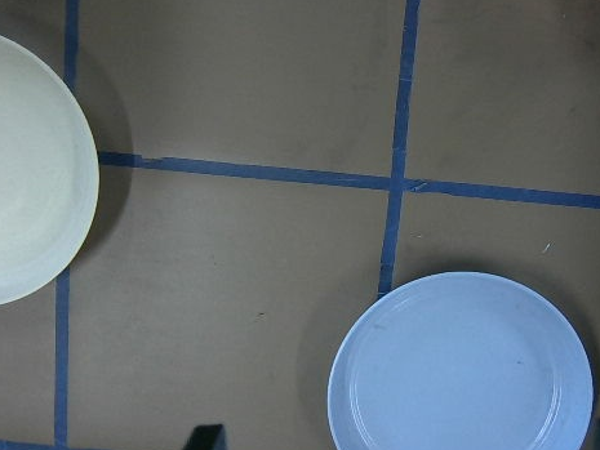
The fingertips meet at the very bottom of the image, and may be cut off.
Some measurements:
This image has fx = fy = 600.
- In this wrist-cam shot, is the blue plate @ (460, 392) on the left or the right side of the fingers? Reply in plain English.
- Easy: right.
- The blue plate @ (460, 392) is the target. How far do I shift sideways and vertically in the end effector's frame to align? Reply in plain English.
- It's 65mm to the right and 108mm down in the gripper's frame.
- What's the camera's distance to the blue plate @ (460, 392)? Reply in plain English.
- 473mm.
